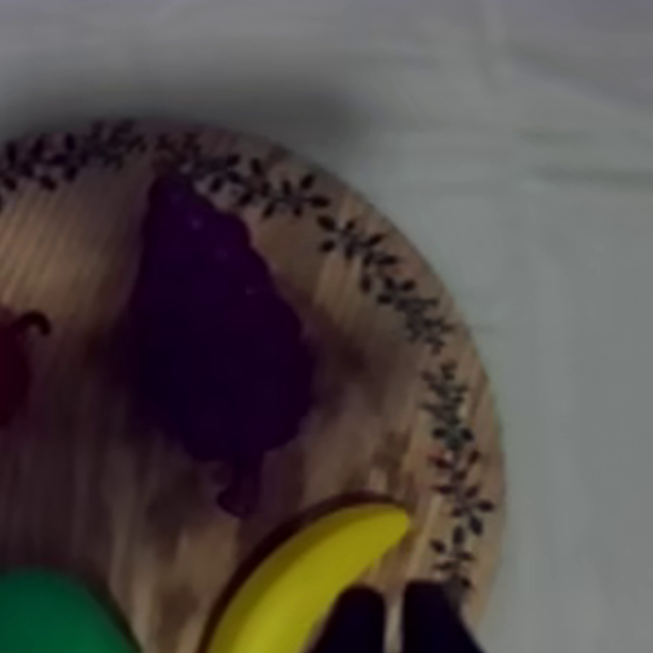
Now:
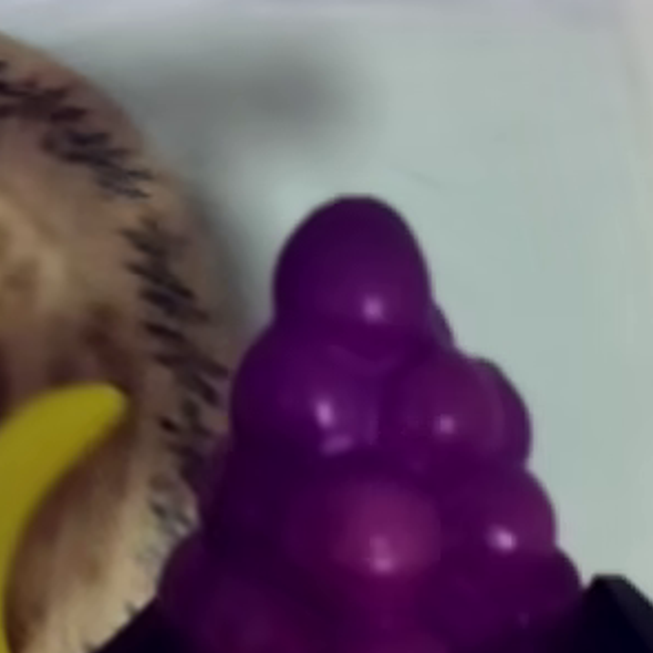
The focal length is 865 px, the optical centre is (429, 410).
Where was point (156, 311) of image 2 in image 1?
[439, 445]
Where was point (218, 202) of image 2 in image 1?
[496, 356]
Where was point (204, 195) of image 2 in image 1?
[486, 349]
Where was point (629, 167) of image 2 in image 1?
out of view
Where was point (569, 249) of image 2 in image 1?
out of view
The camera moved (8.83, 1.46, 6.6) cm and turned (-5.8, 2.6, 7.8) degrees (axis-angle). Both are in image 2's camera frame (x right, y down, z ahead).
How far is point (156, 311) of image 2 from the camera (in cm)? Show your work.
Same point in image 1: (439, 445)
Lens distortion: too large to triangulate
Depth by eye ≈ 30.6 cm
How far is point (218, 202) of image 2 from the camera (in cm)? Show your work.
Same point in image 1: (496, 356)
Lens distortion: too large to triangulate
Depth by eye ≈ 32.0 cm
